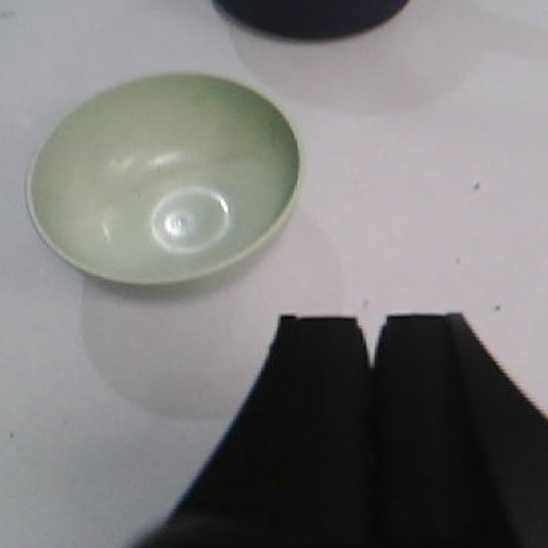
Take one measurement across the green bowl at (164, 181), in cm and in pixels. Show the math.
Real size ≈ 13.7 cm
Opposite edges: (27, 199), (299, 160)
Size in pixels = sqrt((299 - 27)^2 + (199 - 160)^2) = 275 px
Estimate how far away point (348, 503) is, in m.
0.073
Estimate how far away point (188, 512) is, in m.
0.072
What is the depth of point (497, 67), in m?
0.510
